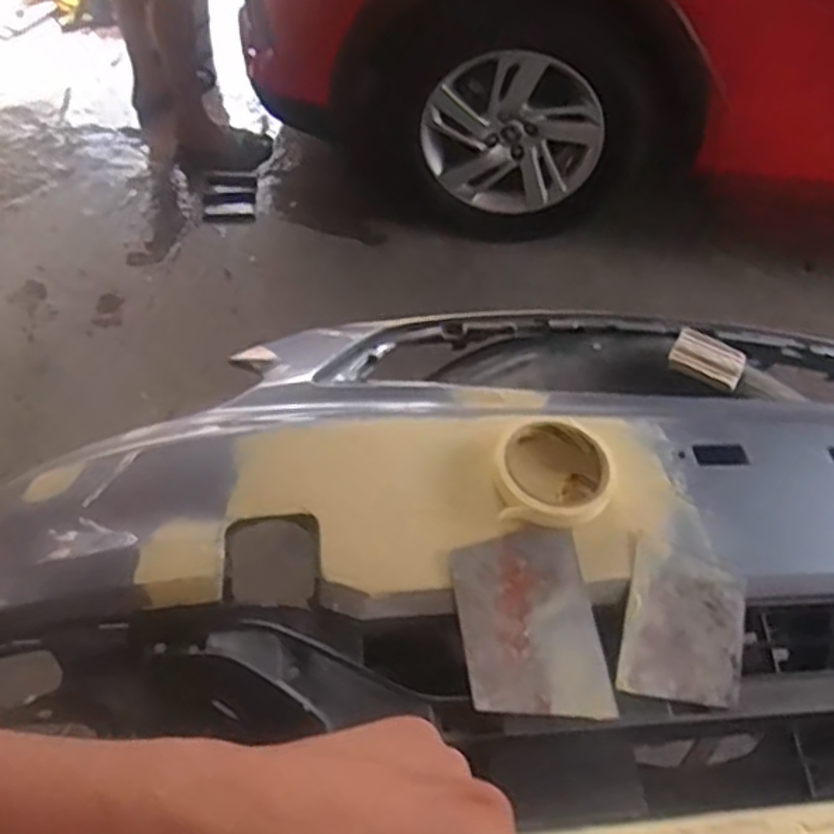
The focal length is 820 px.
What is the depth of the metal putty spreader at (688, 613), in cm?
60.5
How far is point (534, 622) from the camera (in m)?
0.584
